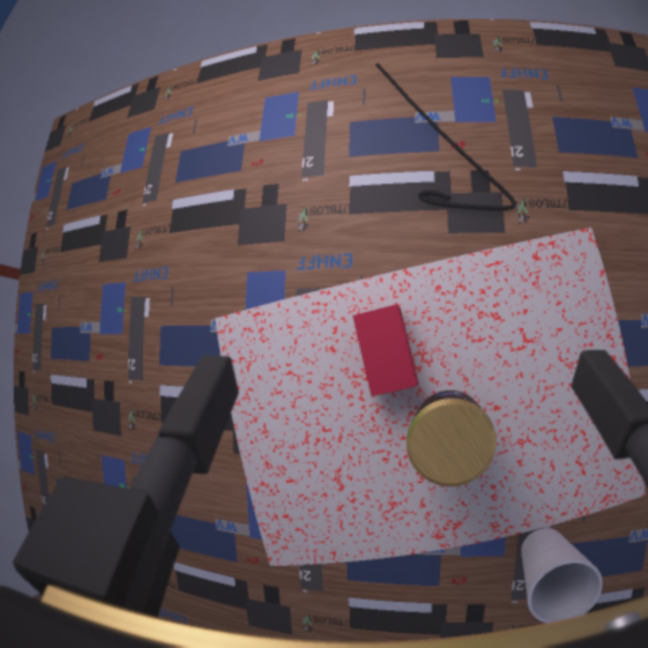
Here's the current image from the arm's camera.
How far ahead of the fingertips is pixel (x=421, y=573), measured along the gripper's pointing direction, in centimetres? 14.1cm.
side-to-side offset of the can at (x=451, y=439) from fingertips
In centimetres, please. 5.4cm to the right.
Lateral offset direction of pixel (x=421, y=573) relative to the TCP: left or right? Right.
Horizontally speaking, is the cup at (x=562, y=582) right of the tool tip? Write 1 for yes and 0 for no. 1
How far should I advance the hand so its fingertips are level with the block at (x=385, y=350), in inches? 10.3in.
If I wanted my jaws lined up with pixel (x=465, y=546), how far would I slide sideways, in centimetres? 9.3cm to the right.
